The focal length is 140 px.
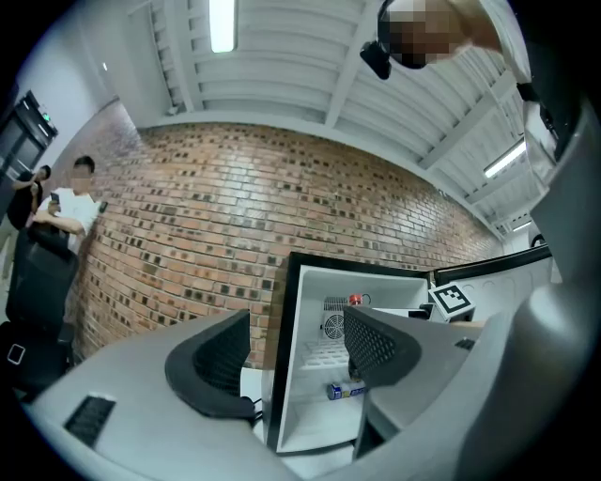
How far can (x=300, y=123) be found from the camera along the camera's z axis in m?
1.21

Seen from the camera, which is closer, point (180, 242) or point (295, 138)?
point (180, 242)

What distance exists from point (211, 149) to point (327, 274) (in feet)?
4.03

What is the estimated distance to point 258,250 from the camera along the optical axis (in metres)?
0.73

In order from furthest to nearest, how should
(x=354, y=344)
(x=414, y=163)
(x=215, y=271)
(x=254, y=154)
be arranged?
1. (x=414, y=163)
2. (x=254, y=154)
3. (x=215, y=271)
4. (x=354, y=344)

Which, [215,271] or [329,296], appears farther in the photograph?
[215,271]

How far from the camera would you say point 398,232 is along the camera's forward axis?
97.1 cm

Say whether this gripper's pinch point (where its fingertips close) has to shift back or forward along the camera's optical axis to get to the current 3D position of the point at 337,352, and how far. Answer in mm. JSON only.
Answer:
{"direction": "forward", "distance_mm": 190}

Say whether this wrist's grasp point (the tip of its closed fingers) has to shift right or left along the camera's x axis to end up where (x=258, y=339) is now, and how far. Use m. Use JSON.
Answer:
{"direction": "left", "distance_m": 0.198}

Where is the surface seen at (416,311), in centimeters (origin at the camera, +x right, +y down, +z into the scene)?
(18.4, 11.5, 16.7)

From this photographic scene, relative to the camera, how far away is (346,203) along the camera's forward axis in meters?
0.95

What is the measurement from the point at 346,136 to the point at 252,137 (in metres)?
0.98

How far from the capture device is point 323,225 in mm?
852

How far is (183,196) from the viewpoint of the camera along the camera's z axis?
745 mm

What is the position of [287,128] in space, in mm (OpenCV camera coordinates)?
(-95, -1031, 1139)

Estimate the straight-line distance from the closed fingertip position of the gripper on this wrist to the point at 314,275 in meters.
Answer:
0.18

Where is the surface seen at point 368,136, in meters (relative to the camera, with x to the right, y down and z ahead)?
(0.856, -1.224, 1.398)

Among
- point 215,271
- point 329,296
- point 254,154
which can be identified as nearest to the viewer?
point 329,296

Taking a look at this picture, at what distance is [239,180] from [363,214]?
0.88 metres

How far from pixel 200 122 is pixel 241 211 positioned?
3.935 feet

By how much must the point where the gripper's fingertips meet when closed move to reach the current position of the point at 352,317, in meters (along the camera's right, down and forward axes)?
(0.029, 0.001, -0.025)

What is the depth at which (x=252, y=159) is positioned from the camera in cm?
93.1

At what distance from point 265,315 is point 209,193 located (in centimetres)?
77.7

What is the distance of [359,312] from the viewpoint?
8.1 cm

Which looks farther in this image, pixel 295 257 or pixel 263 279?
pixel 263 279

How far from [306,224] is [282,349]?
27.20 inches

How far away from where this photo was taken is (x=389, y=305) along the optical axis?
41.7 cm
